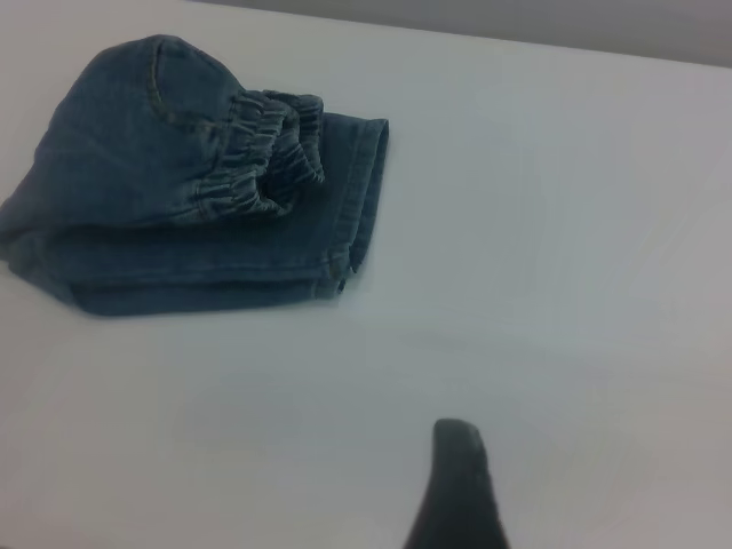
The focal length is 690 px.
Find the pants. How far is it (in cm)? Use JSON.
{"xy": [138, 182], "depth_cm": 53.2}
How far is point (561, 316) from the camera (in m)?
0.53
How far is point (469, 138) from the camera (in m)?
0.65
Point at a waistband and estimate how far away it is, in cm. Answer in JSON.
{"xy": [252, 156], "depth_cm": 52.5}
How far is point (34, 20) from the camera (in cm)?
76.0
